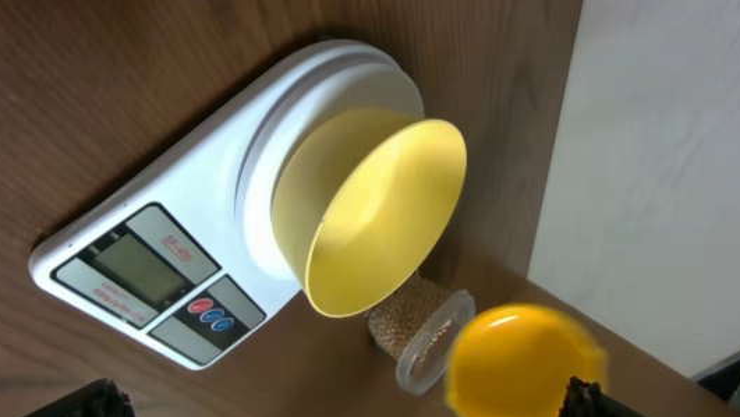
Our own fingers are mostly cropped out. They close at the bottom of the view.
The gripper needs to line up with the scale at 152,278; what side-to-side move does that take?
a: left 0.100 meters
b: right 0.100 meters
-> a
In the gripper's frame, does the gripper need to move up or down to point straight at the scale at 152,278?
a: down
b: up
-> a
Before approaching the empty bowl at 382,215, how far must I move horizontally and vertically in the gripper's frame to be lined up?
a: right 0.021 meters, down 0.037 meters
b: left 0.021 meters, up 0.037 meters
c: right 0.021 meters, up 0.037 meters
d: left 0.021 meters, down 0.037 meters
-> a
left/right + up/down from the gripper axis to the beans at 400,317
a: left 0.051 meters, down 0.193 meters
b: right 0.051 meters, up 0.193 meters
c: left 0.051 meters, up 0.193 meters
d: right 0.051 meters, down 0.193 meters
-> d
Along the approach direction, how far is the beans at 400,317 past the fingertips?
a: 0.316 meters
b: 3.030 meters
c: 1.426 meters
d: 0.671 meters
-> a
